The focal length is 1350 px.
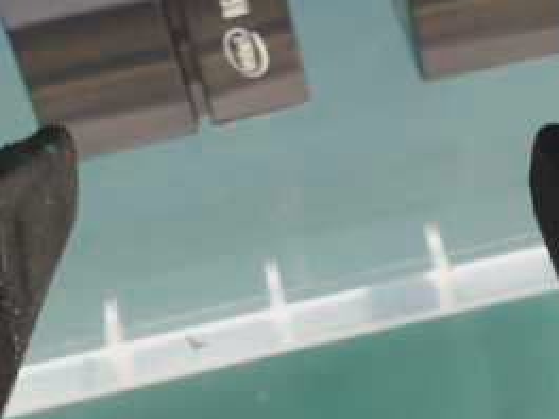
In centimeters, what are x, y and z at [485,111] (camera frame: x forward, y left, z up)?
(27.6, -4.2, 2.0)

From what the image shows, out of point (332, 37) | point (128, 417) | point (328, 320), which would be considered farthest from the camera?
point (128, 417)

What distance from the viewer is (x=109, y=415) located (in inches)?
18.32

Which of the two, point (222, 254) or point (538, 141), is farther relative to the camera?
point (222, 254)

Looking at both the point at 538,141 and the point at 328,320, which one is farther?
the point at 328,320

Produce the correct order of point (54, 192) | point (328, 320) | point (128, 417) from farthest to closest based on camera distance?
point (128, 417) → point (328, 320) → point (54, 192)

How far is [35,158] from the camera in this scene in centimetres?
15.1

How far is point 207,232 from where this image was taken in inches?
10.79

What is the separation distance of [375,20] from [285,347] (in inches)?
3.63

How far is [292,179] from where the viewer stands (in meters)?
0.278

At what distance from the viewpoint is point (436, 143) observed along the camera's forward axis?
0.272 m

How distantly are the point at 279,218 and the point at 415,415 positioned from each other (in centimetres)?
22.8

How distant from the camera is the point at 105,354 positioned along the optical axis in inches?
9.81

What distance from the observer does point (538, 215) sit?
16.2cm

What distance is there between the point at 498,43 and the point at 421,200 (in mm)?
39

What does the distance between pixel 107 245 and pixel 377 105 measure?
64 mm

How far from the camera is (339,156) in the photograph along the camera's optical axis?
27.8 cm

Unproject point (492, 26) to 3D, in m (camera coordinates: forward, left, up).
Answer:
(0.271, -0.043, 0.037)

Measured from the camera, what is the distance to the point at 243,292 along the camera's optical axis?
25.4 cm

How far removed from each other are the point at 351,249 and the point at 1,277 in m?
0.120

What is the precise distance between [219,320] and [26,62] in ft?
0.209

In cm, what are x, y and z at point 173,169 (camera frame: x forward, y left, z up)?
(30.5, 2.4, 0.9)
